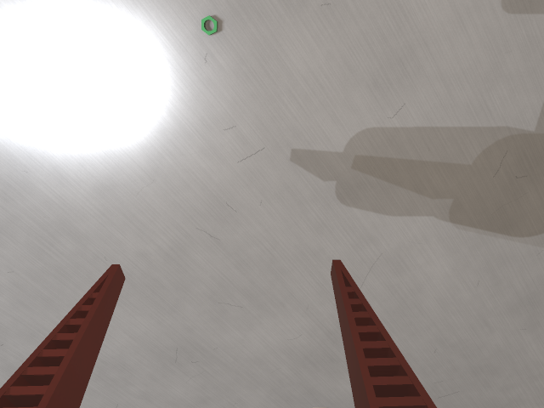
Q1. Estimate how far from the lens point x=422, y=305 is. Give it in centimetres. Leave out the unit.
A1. 31.3

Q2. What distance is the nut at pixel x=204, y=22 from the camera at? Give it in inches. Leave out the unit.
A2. 8.3

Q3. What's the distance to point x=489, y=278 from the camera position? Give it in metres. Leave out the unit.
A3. 0.298

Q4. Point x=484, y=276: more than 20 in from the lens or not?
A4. No

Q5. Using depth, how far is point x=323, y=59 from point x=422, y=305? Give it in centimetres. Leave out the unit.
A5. 23.6

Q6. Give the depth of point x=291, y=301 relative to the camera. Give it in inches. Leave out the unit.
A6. 12.3

